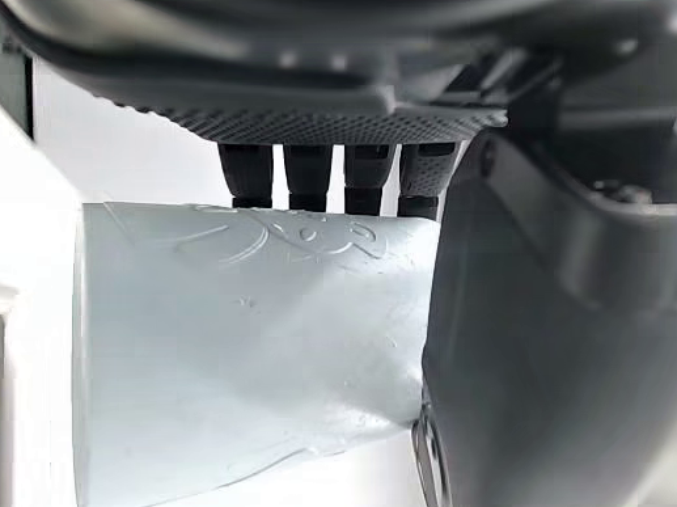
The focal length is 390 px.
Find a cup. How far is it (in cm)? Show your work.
Pixel: (237, 350)
Edges: (247, 478), (259, 209)
Apparent span = sqrt((259 - 247)^2 + (478 - 209)^2) = 269 px
Physical span ≈ 6.1 cm
Distance from the camera = focal length * physical span / apparent span = 390 * 6.1 / 269 = 8.8 cm
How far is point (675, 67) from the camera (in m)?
0.04
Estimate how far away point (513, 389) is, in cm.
5.7
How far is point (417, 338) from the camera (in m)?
0.10
